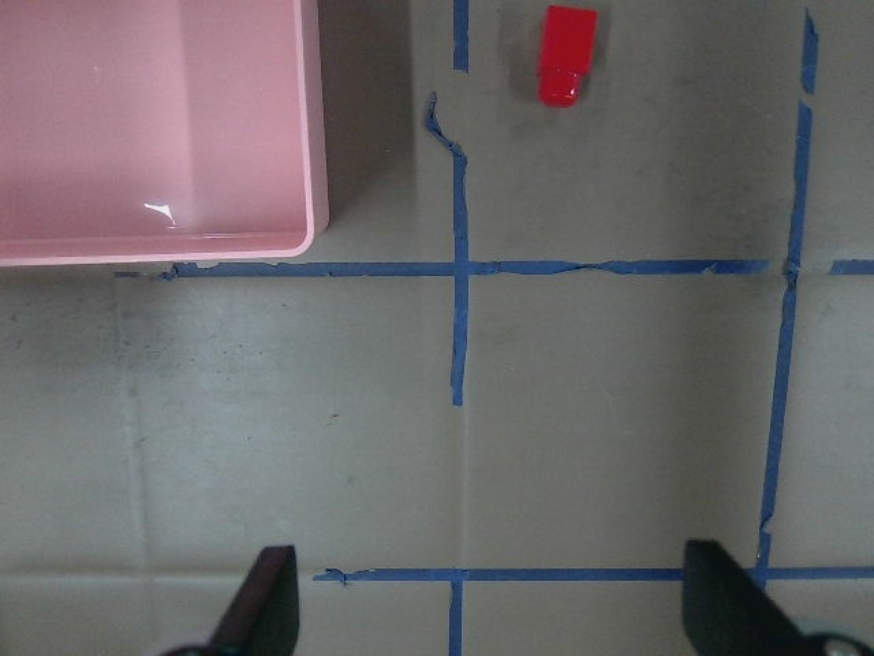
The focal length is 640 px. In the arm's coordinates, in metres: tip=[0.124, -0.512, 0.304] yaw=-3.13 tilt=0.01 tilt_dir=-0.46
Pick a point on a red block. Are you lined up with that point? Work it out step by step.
Red block: at (566, 52)
Where the gripper would land: (459, 361)
Gap right in the picture ≈ 0.070 m
Gap up in the picture ≈ 0.203 m
Picture right, in the arm's axes = (cos(yaw), sin(yaw)) = (cos(-3.13), sin(-3.13)) = (-1.000, -0.012)
Picture up, in the arm's axes = (-sin(yaw), cos(yaw)) = (0.012, -1.000)
Move = gap right · picture right + gap up · picture up = 0.070 · (-1.000, -0.012) + 0.203 · (0.012, -1.000) = (-0.068, -0.204) m
New position = tip + move = (0.124, -0.512) + (-0.068, -0.204) = (0.056, -0.716) m
Distance to move = √((-0.068)² + (-0.204)²) = 0.215 m
Lined up (within 0.02 m)? 0.215 ≥ 0.02, so no
